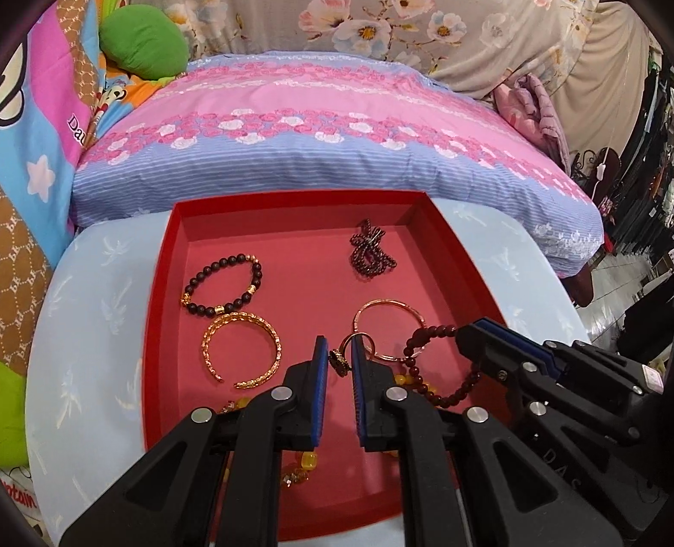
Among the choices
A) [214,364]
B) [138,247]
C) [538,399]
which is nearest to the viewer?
[538,399]

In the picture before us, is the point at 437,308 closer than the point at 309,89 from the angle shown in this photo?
Yes

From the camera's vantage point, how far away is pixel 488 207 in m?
0.356

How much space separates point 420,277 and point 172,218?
22.6 cm

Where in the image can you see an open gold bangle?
[242, 349]

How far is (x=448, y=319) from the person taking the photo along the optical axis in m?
0.217

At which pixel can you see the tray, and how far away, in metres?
(166,270), 0.165 metres

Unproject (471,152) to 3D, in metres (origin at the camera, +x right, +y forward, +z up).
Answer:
(0.248, 0.406, 0.225)

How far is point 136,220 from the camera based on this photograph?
0.773 ft

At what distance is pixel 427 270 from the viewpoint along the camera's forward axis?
0.816 feet

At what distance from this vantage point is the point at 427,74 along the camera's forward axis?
0.831m

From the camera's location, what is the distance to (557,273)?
0.476 m

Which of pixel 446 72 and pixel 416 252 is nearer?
pixel 416 252

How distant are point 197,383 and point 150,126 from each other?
15.86 inches

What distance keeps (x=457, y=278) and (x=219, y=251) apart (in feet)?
0.703

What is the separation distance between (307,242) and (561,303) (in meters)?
0.337

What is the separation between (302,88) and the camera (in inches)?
18.11

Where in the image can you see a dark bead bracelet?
(222, 285)

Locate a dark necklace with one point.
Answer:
(370, 249)

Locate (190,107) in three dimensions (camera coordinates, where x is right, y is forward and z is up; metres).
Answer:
(-0.261, 0.347, 0.297)

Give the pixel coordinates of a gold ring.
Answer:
[340, 363]

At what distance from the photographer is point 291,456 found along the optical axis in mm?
136
